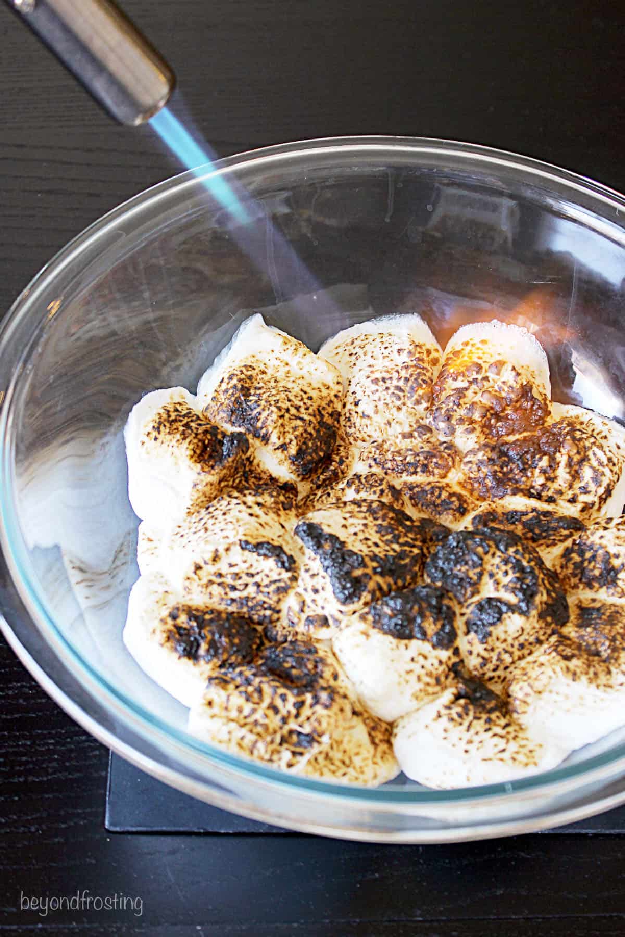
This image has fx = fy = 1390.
How wide is the toasted marshmallow at x=296, y=717 where the fingers would close on it (cm)? 3 centimetres
If I'm looking through this camera, how far away is the toasted marshmallow at x=296, y=717 (cm)? 33 centimetres
What is the longest measurement of the toasted marshmallow at x=296, y=717 (cm)? 5 centimetres
